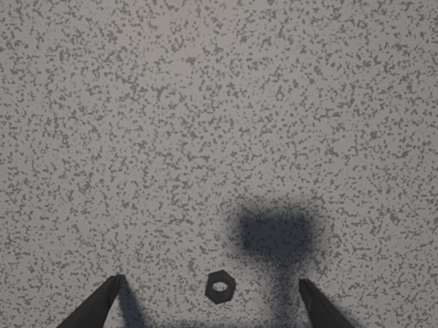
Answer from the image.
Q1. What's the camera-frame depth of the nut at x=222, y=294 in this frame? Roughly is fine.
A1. 15 cm

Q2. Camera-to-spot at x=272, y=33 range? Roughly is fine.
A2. 13 cm

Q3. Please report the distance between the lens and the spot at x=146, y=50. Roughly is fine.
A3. 13 cm

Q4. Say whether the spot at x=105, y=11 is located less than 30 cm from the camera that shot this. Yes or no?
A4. yes

